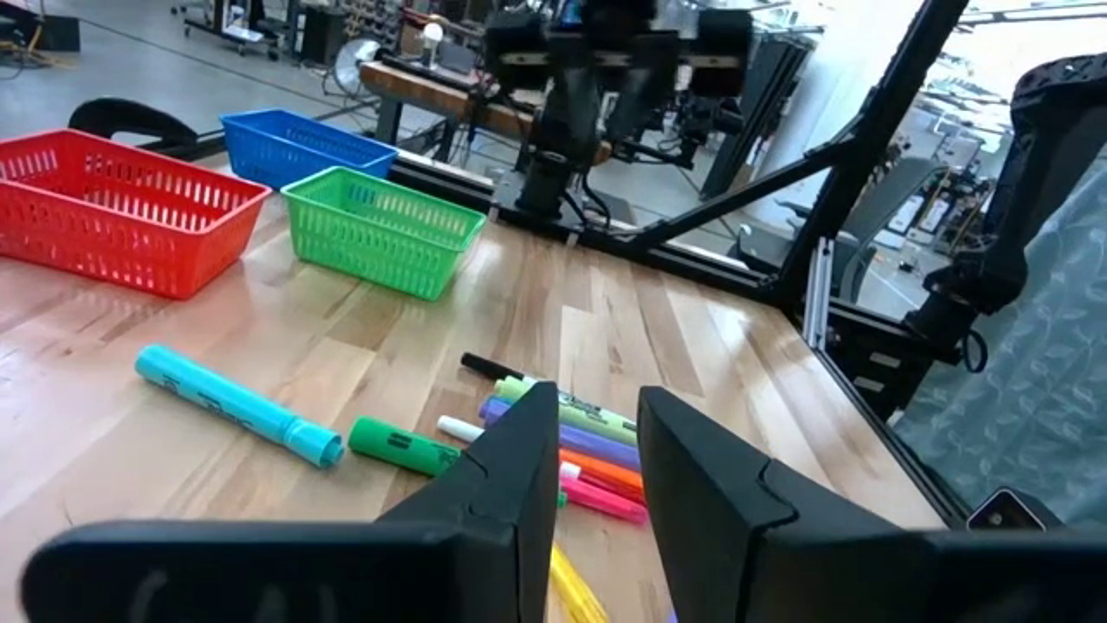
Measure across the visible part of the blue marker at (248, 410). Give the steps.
Actual size: about 12.4 cm
Edge pixels: (139, 355), (340, 456)
Apparent size = sqrt((340 - 139)^2 + (456 - 355)^2) = 225 px
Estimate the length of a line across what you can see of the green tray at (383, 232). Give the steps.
Actual size: about 14.5 cm
Edge pixels: (287, 202), (460, 257)
Apparent size = sqrt((460 - 287)^2 + (257 - 202)^2) = 182 px
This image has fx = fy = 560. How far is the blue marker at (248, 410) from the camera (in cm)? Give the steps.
Distance = focal length * actual size / apparent size = 560 * 12.4 / 225 = 30.9 cm
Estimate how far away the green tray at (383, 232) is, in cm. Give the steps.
Distance = focal length * actual size / apparent size = 560 * 14.5 / 182 = 44.6 cm
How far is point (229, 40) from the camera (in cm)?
391.4
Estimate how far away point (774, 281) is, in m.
0.781
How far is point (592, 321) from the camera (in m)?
0.564
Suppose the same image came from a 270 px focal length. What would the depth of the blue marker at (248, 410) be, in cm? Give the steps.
Distance = focal length * actual size / apparent size = 270 * 12.4 / 225 = 14.9 cm
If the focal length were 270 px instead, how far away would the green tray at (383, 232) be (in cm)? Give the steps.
Distance = focal length * actual size / apparent size = 270 * 14.5 / 182 = 21.5 cm
